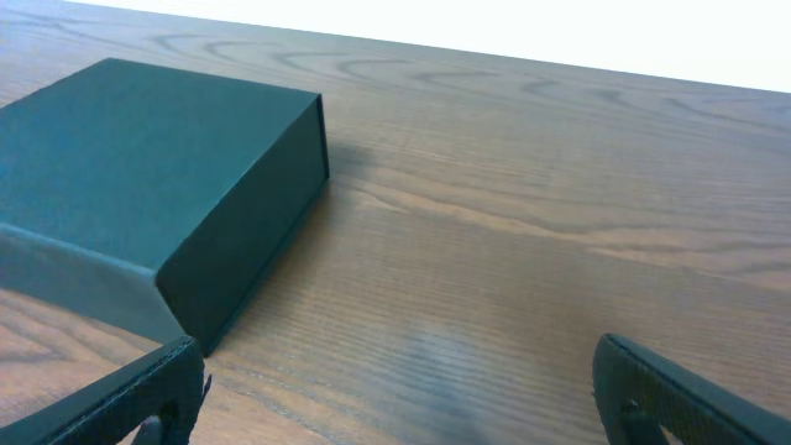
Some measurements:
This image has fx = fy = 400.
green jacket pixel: No green jacket visible
